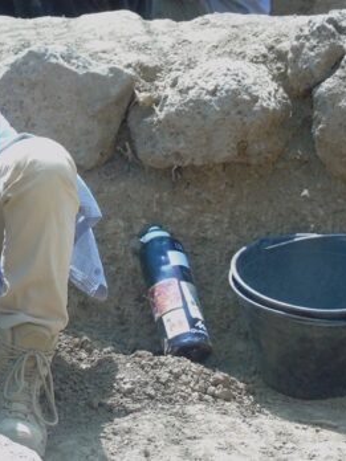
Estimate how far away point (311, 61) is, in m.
4.32
